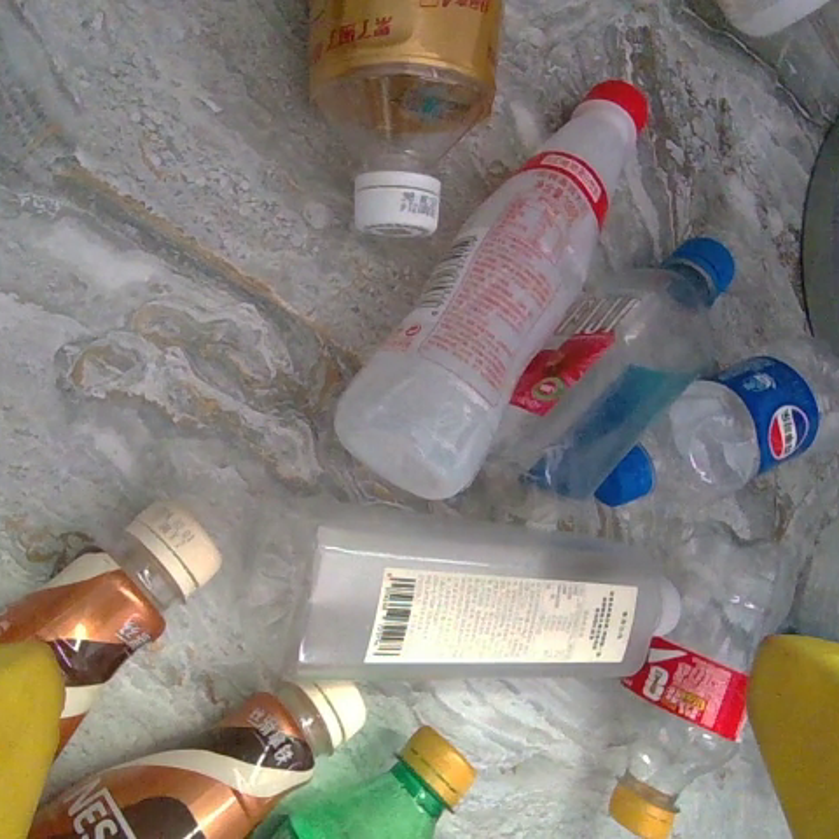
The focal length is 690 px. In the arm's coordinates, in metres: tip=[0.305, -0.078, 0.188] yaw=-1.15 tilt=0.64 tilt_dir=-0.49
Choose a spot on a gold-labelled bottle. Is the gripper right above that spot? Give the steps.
Gold-labelled bottle: at (401, 72)
Where the gripper would land: (165, 498)
Error right in the image ≈ 0.068 m
Error up in the image ≈ 0.136 m
Image right, in the arm's axes = (cos(yaw), sin(yaw)) = (cos(-1.15), sin(-1.15)) = (0.408, -0.913)
Image up, in the arm's axes = (-sin(yaw), cos(yaw)) = (0.913, 0.408)
Move = error right × image right + error up × image up = 0.068 × (0.408, -0.913) + 0.136 × (0.913, 0.408) = (0.152, -0.007) m
Goal = tip + move = (0.305, -0.078) + (0.152, -0.007) = (0.457, -0.085) m
Distance to move = √(0.152² + (-0.007)²) = 0.152 m
Lined up (within 0.02 m)? 0.152 ≥ 0.02, so no
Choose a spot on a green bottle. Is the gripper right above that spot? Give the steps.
Green bottle: at (383, 796)
Where the gripper would land: (165, 498)
Error right in the image ≈ 0.077 m
Error up in the image ≈ -0.124 m
Image right, in the arm's axes = (cos(yaw), sin(yaw)) = (cos(-1.15), sin(-1.15)) = (0.408, -0.913)
Image up, in the arm's axes = (-sin(yaw), cos(yaw)) = (0.913, 0.408)
Move = error right × image right + error up × image up = 0.077 × (0.408, -0.913) + (-0.124) × (0.913, 0.408) = (-0.082, -0.121) m
Goal = tip + move = (0.305, -0.078) + (-0.082, -0.121) = (0.223, -0.199) m
Distance to move = √((-0.082)² + (-0.121)²) = 0.146 m
Lined up (within 0.02 m)? 0.146 ≥ 0.02, so no
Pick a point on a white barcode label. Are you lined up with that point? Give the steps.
White barcode label: at (488, 612)
Where the gripper would land: (165, 498)
Error right in the image ≈ 0.104 m
Error up in the image ≈ -0.046 m
Image right, in the arm's axes = (cos(yaw), sin(yaw)) = (cos(-1.15), sin(-1.15)) = (0.408, -0.913)
Image up, in the arm's axes = (-sin(yaw), cos(yaw)) = (0.913, 0.408)
Move = error right × image right + error up × image up = 0.104 × (0.408, -0.913) + (-0.046) × (0.913, 0.408) = (0.000, -0.114) m
Goal = tip + move = (0.305, -0.078) + (0.000, -0.114) = (0.305, -0.192) m
Distance to move = √(0.000² + (-0.114)²) = 0.114 m
Lined up (within 0.02 m)? 0.114 ≥ 0.02, so no
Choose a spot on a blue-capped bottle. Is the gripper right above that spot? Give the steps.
Blue-capped bottle: at (628, 374)
Where the gripper would land: (165, 498)
Error right in the image ≈ 0.178 m
Error up in the image ≈ 0.040 m
Image right, in the arm's axes = (cos(yaw), sin(yaw)) = (cos(-1.15), sin(-1.15)) = (0.408, -0.913)
Image up, in the arm's axes = (-sin(yaw), cos(yaw)) = (0.913, 0.408)
Move = error right × image right + error up × image up = 0.178 × (0.408, -0.913) + 0.040 × (0.913, 0.408) = (0.109, -0.146) m
Goal = tip + move = (0.305, -0.078) + (0.109, -0.146) = (0.414, -0.224) m
Distance to move = √(0.109² + (-0.146)²) = 0.182 m
Lined up (within 0.02 m)? 0.182 ≥ 0.02, so no
